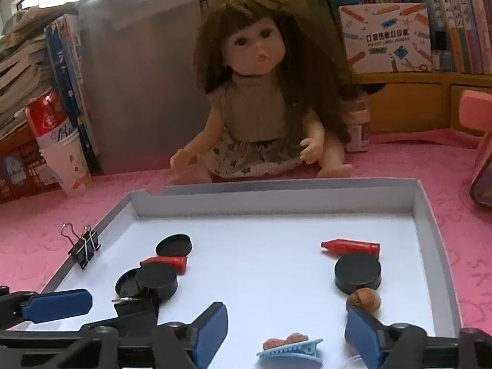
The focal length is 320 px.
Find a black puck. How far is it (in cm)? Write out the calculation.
Position in the image: (357, 271)
Edges: (335, 276), (381, 267)
Size in the image = √((381 - 335)² + (276 - 267)²) = 47 px
Actual size ≈ 3.3 cm
Depth = focal length · actual size / size in the image = 320 · 3.3 / 47 = 22.5 cm
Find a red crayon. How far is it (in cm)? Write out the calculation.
Position in the image: (336, 246)
Edges: (321, 246), (380, 249)
Size in the image = √((380 - 321)² + (249 - 246)²) = 59 px
Actual size ≈ 4.6 cm
Depth = focal length · actual size / size in the image = 320 · 4.6 / 59 = 24.9 cm
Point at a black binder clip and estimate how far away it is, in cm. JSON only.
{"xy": [87, 244], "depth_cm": 26.1}
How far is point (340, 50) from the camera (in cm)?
33.3
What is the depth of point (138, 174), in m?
0.45
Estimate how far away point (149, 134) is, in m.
0.45
